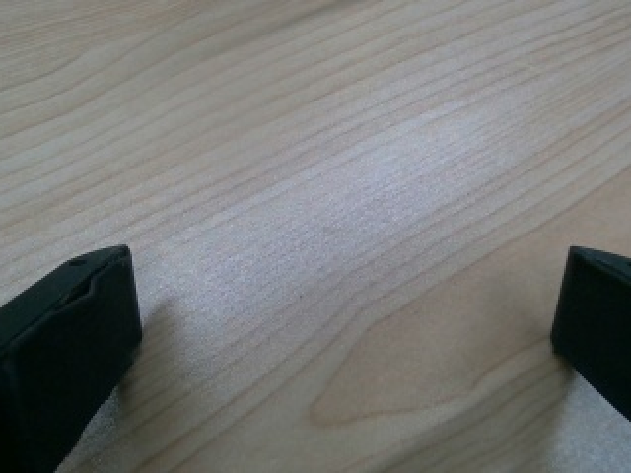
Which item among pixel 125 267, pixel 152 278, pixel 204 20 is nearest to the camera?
pixel 125 267

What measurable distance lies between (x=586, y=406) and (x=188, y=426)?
0.275 ft

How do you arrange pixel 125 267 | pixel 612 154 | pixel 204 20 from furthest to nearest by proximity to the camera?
pixel 204 20 → pixel 612 154 → pixel 125 267

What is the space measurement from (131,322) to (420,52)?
0.386 feet

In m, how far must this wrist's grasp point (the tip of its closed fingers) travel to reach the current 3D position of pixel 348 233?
0.010

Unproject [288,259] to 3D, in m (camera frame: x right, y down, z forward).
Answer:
(-0.007, 0.006, 0.105)

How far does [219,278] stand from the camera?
0.102 m

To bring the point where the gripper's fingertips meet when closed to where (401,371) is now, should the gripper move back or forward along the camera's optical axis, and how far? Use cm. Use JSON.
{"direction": "back", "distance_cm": 2.0}

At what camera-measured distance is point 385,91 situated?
13.1cm

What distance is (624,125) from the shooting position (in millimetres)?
127

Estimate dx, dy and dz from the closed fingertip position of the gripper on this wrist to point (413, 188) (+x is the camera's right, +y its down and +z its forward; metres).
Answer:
(0.020, -0.020, 0.001)

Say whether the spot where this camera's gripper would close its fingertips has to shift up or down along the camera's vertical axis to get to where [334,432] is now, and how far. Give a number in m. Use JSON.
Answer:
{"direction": "down", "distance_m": 0.033}

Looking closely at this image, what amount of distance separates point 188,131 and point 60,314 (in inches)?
2.91

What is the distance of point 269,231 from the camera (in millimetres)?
108

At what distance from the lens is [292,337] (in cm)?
9.6

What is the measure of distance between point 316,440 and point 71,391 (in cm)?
4.7

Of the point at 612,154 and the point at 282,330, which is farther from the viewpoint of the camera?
the point at 612,154

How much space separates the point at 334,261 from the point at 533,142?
0.069 m

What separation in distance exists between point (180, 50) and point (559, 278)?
129mm

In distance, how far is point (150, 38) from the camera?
139mm

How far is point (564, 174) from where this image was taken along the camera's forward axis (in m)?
0.119

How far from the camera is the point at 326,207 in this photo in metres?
0.112

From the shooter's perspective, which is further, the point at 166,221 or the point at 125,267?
the point at 166,221

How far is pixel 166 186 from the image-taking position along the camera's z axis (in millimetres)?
113

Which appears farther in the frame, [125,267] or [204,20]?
[204,20]

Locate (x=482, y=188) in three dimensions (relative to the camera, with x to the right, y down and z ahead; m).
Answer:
(0.044, -0.013, 0.116)

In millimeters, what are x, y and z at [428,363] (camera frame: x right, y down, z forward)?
(25, 28, 95)
